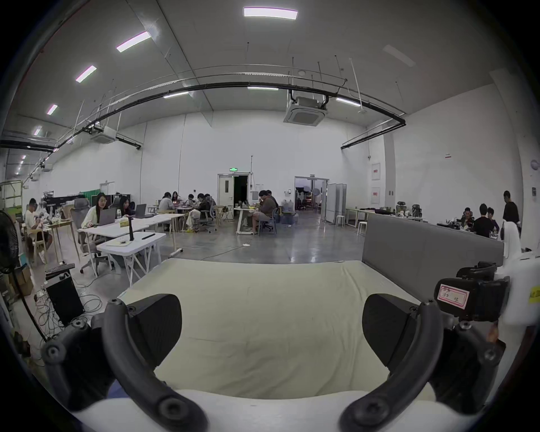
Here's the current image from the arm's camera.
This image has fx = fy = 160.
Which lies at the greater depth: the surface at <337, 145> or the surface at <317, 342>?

the surface at <337, 145>

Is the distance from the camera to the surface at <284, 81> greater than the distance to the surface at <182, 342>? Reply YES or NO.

YES

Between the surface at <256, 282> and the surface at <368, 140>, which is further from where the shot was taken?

the surface at <368, 140>

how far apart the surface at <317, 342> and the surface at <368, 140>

9.20m

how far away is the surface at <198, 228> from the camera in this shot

4.77m

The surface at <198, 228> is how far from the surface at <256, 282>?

4.25m

